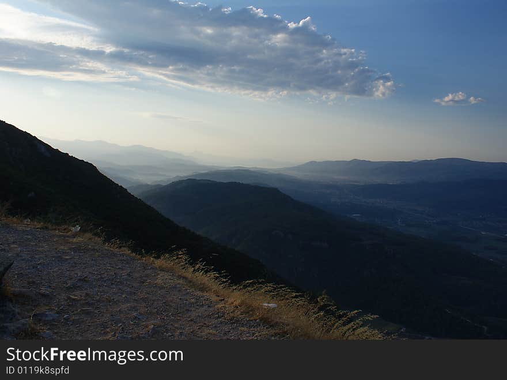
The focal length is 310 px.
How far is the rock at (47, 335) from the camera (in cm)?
533.6
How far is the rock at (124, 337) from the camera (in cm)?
576.6
